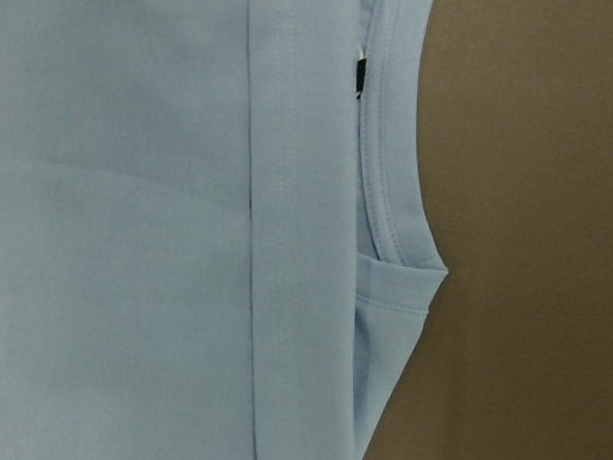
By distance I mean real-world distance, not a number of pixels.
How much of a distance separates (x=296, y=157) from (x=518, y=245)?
10.3 centimetres

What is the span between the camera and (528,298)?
0.23 metres

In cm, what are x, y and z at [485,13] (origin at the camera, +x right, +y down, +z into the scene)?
(8.0, -9.7, 24.0)

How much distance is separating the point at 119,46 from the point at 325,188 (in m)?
0.11

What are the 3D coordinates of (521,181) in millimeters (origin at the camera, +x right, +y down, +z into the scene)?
(94, -21, 233)

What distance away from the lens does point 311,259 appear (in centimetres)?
22.5

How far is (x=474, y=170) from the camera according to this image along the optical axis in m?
0.23

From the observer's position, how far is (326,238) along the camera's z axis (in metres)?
0.22

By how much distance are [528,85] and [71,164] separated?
0.20m

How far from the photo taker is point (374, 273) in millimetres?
226

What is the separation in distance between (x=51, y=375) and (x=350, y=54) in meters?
0.18

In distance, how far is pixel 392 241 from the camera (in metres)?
0.23

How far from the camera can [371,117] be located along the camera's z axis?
23.2 centimetres

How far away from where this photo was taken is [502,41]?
0.782 ft

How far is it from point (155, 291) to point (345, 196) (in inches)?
3.48

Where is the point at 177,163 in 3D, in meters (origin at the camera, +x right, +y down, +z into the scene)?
(-0.054, -0.028, 0.230)

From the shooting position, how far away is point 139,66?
0.23 m

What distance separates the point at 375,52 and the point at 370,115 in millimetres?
28
